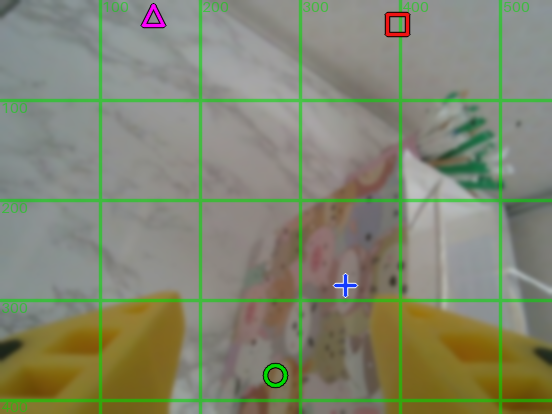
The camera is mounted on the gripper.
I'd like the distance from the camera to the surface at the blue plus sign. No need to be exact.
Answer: 26 cm
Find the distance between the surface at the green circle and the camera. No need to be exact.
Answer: 30 cm
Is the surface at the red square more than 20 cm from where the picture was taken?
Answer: yes
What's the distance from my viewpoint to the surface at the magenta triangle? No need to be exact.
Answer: 54 cm
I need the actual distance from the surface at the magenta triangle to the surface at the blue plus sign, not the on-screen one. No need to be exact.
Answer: 52 cm
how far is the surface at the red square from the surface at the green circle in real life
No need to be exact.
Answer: 62 cm
